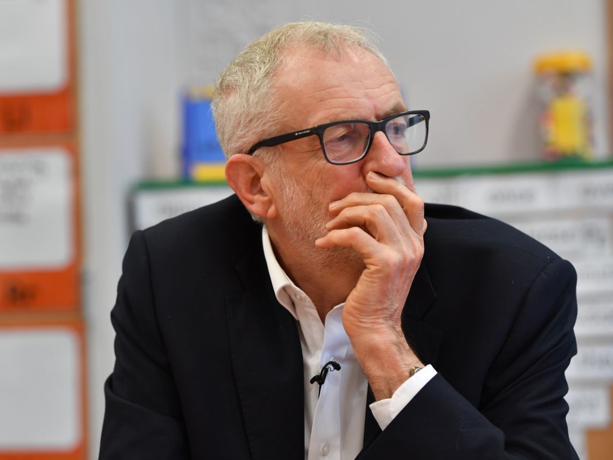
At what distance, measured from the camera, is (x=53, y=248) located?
18.0 feet

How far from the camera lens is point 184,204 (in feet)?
17.6

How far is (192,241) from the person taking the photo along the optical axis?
3065 mm

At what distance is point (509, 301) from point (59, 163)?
315 cm

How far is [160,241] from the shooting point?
10.1ft

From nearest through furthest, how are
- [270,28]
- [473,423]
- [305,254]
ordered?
[473,423] < [305,254] < [270,28]

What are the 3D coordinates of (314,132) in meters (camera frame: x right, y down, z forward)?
(0.01, -0.19, 2.69)

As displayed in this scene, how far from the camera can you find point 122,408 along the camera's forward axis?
278 centimetres

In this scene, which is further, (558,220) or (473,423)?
(558,220)

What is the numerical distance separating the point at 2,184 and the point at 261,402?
3015 millimetres

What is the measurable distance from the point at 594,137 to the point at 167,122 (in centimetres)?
191

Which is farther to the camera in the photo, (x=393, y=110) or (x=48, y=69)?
(x=48, y=69)

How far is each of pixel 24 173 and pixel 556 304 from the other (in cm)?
321

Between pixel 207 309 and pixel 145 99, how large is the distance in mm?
3169

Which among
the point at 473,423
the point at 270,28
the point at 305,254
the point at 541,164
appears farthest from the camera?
the point at 270,28

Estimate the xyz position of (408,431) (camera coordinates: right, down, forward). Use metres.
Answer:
(0.18, 0.35, 2.42)

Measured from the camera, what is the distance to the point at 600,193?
16.2 ft

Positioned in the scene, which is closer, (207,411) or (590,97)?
(207,411)

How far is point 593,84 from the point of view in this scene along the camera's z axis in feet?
18.6

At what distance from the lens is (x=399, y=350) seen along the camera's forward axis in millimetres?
2554

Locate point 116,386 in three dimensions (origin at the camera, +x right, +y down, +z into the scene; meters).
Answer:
(-0.40, 0.33, 2.91)

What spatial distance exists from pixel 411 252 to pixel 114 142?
3.04 meters

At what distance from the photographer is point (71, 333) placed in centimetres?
548
